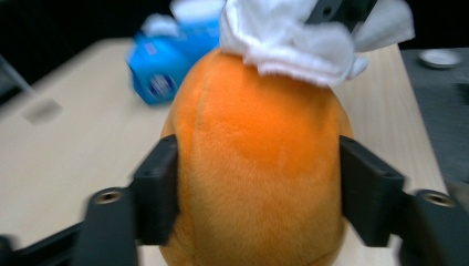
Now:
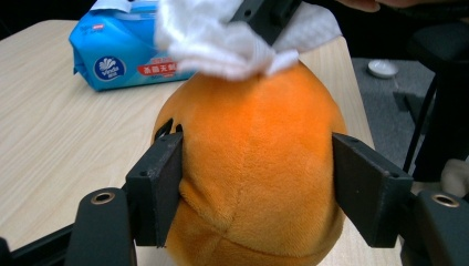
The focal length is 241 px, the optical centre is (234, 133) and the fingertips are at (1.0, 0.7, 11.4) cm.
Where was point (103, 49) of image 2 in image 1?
[155, 68]
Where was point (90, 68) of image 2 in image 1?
[143, 85]
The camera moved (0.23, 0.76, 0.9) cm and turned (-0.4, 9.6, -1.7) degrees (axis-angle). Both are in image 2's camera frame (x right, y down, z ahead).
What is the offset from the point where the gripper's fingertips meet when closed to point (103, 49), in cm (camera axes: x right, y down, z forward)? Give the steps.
Match in image 1: (155, 68)
Lens distortion: small
With the camera's turn undone = (155, 68) rotated by (0.4, -9.6, 1.7) degrees = (109, 58)
Disparity in y = 58 − 49 = 9 px, too small to triangulate
Depth ≈ 26.8 cm
Right of the camera = (x − centre x) × depth ÷ focal length = (103 − 234) × 26.8 ÷ 241 = -14.6 cm
Down from the camera = (y − centre y) × depth ÷ focal length = (49 − 133) × 26.8 ÷ 241 = -9.3 cm
Offset = (right, down, depth) − fingertips = (-14.6, -9.3, 26.8) − (1.0, 0.7, 11.4) = (-15.6, -10.0, 15.4) cm
Is that point where the fingertips would close? no
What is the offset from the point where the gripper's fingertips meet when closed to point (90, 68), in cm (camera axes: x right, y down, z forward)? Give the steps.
Match in image 1: (143, 85)
Lens distortion: small
With the camera's turn undone = (143, 85) rotated by (0.4, -9.6, 1.7) degrees = (95, 76)
Disparity in y = 76 − 68 = 8 px, too small to triangulate
Depth ≈ 27.7 cm
Right of the camera ≈ -16.8 cm
Down from the camera ≈ -7.5 cm
Offset = (right, down, depth) − fingertips = (-16.8, -7.5, 27.7) − (1.0, 0.7, 11.4) = (-17.8, -8.2, 16.3) cm
Is that point where the fingertips would close? no
